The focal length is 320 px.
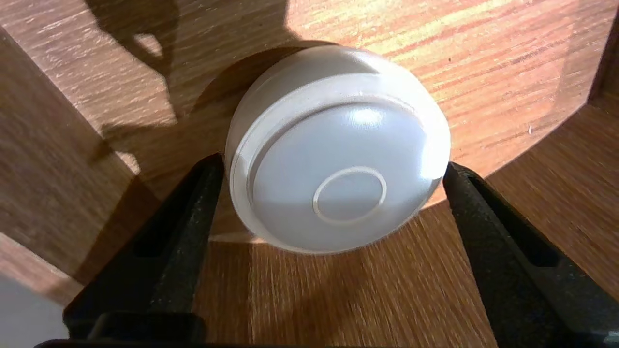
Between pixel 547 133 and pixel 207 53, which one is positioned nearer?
pixel 207 53

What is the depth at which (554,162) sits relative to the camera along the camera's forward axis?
0.180 metres

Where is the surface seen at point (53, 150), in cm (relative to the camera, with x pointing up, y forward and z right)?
(0.9, 11.2, -9.1)

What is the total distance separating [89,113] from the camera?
132mm

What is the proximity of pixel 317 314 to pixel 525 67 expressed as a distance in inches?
6.66

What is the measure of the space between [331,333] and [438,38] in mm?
153

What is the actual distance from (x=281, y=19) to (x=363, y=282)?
0.143 meters

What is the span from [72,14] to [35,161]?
52mm

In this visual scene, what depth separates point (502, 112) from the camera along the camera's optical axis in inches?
6.87

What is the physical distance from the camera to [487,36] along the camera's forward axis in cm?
14.5

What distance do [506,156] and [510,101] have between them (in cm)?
3.9

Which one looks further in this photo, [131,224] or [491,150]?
[491,150]

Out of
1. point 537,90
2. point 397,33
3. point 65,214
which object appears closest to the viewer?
point 65,214

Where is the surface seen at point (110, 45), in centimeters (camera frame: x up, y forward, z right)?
(4.9, 11.8, -7.5)

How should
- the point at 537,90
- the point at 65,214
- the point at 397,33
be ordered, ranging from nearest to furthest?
the point at 65,214 → the point at 397,33 → the point at 537,90

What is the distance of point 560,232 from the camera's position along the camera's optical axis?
0.161 meters

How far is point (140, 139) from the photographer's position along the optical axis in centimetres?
14.3

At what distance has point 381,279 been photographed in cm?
18.3

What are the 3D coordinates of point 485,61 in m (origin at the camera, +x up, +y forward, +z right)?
(0.056, 0.153, 0.086)

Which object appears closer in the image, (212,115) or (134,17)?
(134,17)

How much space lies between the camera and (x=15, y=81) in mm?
106

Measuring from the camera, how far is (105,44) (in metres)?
0.117

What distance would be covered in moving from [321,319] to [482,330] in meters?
0.080
